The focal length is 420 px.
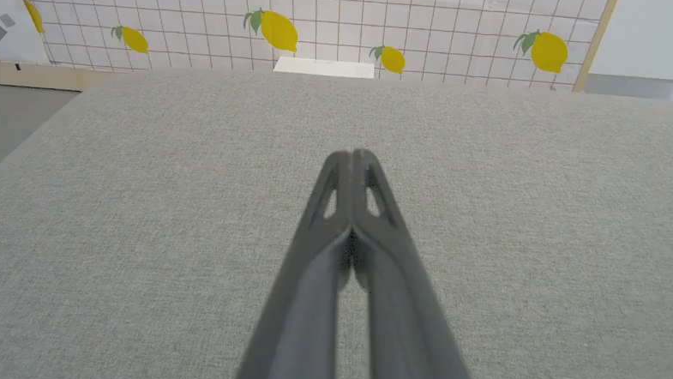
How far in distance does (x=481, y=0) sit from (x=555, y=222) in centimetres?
70.4

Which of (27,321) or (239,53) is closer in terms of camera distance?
(27,321)

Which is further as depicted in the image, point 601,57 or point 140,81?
point 601,57

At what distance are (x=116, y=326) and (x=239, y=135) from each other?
17.3cm

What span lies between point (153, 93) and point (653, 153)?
448mm

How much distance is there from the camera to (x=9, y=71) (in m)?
1.039

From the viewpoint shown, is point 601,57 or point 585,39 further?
point 601,57

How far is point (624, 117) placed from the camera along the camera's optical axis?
38.2cm

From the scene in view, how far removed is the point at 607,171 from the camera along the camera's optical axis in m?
0.317

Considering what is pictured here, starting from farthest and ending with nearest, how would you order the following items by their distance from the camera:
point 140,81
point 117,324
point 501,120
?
point 140,81 → point 501,120 → point 117,324

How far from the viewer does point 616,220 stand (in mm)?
278

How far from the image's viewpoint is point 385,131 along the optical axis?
13.92 inches

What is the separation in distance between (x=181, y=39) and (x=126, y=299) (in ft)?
2.796

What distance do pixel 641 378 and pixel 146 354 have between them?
23.5 centimetres

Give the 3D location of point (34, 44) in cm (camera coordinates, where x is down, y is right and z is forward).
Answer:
(-35.2, -73.9, 97.3)

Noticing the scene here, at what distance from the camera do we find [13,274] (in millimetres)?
247

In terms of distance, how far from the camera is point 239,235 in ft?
0.877

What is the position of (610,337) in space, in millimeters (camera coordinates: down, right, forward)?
(74, 138, 218)

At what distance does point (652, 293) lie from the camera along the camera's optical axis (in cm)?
23.7

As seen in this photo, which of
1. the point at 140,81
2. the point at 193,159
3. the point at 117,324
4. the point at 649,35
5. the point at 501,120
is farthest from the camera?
the point at 649,35

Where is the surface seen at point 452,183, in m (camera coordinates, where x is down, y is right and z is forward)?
(-0.005, 0.082, 0.303)

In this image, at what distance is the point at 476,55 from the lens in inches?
35.65

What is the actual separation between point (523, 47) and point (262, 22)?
1.887 ft
